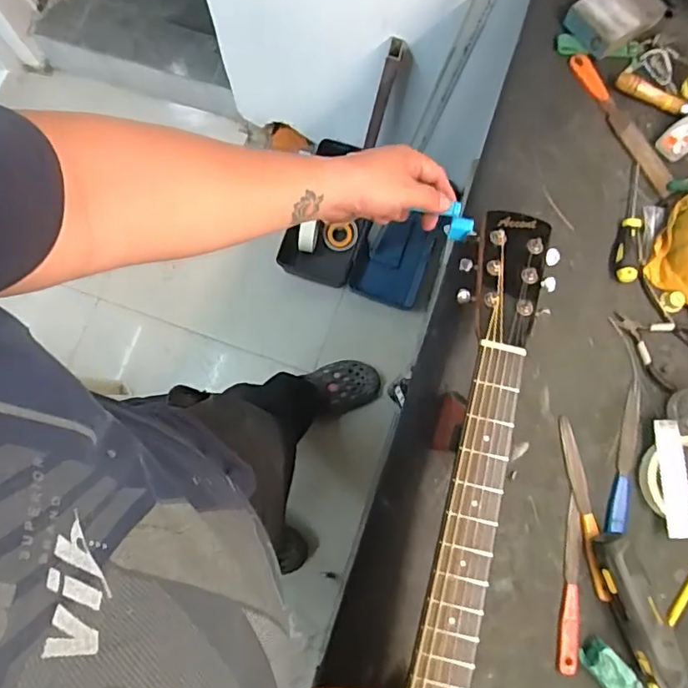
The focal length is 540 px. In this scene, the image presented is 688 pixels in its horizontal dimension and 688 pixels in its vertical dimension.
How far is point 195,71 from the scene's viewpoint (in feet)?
4.567

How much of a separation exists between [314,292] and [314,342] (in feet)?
0.438

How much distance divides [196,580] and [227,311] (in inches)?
46.69

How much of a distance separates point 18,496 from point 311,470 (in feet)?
3.586

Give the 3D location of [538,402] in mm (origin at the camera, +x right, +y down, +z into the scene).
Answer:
(218, 65, 612)

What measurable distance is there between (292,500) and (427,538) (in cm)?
67.9

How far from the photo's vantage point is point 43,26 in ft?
4.713

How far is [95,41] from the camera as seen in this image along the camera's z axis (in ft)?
4.664

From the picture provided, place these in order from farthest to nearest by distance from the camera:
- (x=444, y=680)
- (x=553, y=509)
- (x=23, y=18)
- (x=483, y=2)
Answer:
1. (x=23, y=18)
2. (x=483, y=2)
3. (x=553, y=509)
4. (x=444, y=680)

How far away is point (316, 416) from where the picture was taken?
1315 millimetres

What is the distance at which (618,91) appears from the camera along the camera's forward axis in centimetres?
68.5

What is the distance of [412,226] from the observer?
1.403m

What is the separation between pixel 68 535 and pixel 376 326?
125.2 centimetres

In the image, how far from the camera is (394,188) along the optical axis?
52.2cm

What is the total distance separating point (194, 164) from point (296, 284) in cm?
100.3

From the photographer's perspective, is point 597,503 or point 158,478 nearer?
point 158,478

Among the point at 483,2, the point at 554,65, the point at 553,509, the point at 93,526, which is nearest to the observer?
the point at 93,526

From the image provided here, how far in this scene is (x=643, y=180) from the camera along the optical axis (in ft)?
2.170

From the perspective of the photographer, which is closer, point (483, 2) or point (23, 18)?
point (483, 2)

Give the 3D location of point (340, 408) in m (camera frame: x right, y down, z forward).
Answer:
(-0.010, 0.158, 1.324)

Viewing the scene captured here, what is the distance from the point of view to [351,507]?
121.3 centimetres

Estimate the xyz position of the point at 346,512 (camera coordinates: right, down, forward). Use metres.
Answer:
(0.006, 0.379, 1.216)

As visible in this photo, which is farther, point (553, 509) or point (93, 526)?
point (553, 509)
